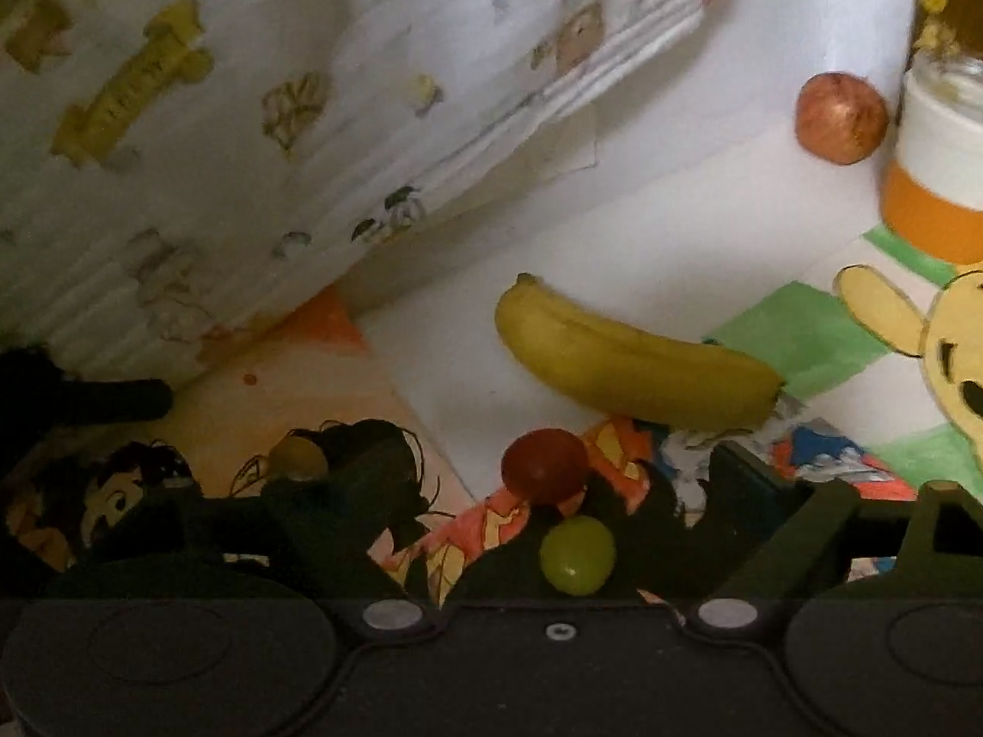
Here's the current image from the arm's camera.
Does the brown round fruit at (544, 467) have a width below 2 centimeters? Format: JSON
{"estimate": false}
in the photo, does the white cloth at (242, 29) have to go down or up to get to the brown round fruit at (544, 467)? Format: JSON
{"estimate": "down"}
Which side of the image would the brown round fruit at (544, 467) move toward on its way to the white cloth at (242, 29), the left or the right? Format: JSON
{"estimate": "left"}
